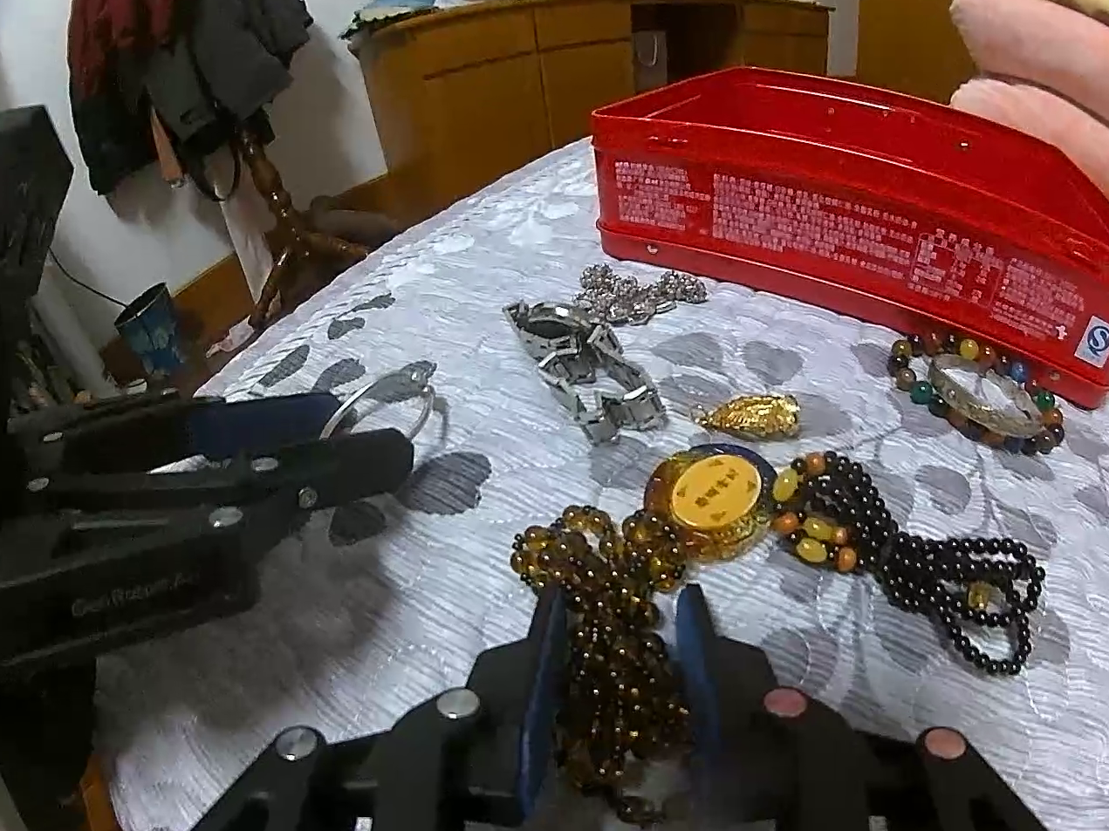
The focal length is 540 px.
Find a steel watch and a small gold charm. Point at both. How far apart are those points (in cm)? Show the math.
Steel watch: at (580, 364), depth: about 16.5 cm
Small gold charm: at (750, 417), depth: about 15.5 cm
Offset across the image: about 5.4 cm
Depth offset = 16.5 - 15.5 = 1.0 cm
Straight-line distance = sqrt(offset across the image^2 + depth offset^2) = sqrt(5.4^2 + 1.0^2) = 5.5 cm
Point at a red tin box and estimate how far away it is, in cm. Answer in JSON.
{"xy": [861, 218], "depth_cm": 16.4}
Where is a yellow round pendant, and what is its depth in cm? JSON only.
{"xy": [712, 501], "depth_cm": 13.3}
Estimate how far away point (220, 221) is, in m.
1.203
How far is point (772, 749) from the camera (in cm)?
7.1
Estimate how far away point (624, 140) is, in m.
0.187
